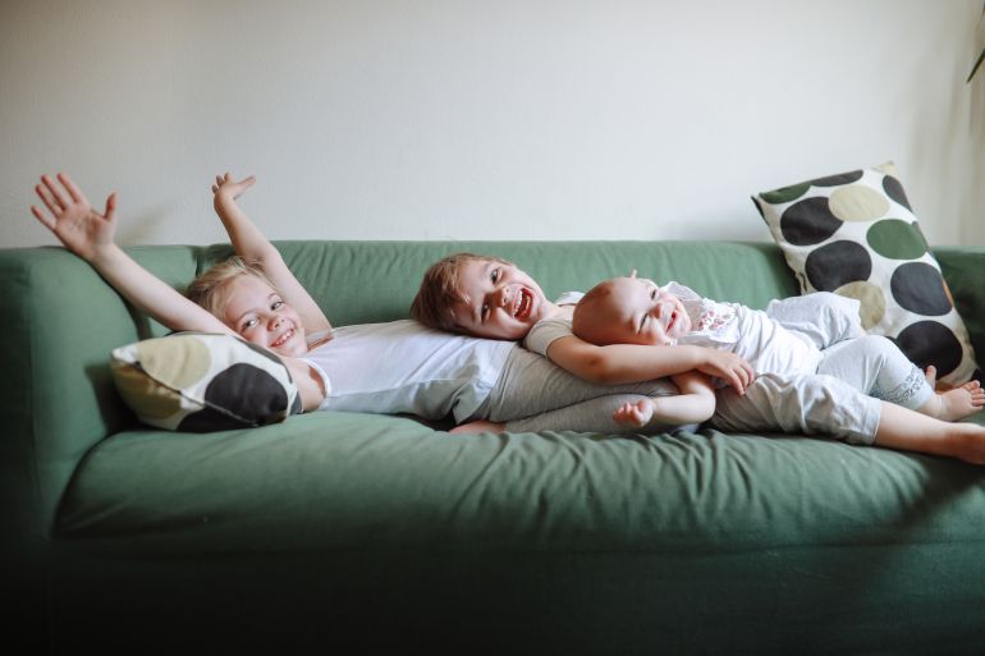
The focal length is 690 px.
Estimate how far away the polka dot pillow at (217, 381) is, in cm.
106.1
